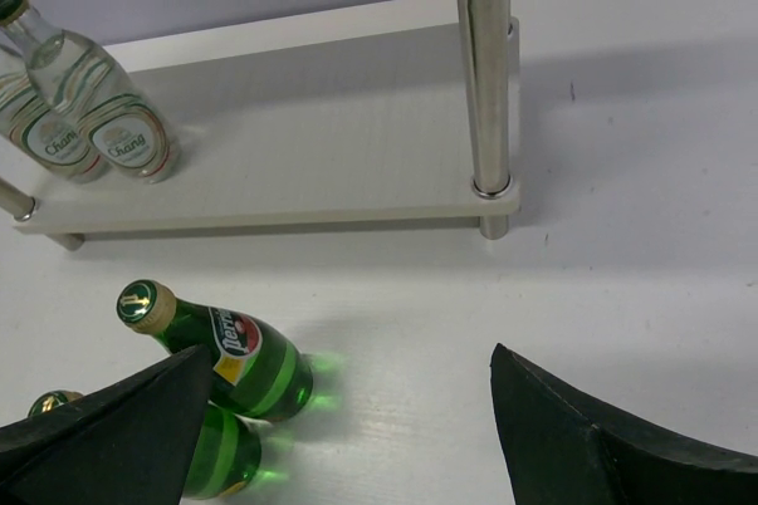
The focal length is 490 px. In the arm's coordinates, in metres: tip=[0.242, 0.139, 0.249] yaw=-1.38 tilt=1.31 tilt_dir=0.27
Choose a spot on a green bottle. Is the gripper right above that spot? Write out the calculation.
Green bottle: pixel (264, 382)
Spot straight below the gripper: (453, 454)
Error right in the image: about -0.114 m
Error up in the image: about 0.041 m
Image right, in the arm's axes = (cos(yaw), sin(yaw)) = (cos(-1.38), sin(-1.38)) = (0.190, -0.982)
Image up, in the arm's axes = (-sin(yaw), cos(yaw)) = (0.982, 0.190)
Move = error right * image right + error up * image up = -0.114 * (0.190, -0.982) + 0.041 * (0.982, 0.190) = (0.019, 0.120) m
Target = tip + move = (0.242, 0.139) + (0.019, 0.120) = (0.261, 0.259) m
Length of the move = sqrt(0.019^2 + 0.120^2) = 0.121 m
Lined up (within 0.02 m)? 0.121 >= 0.02, so no
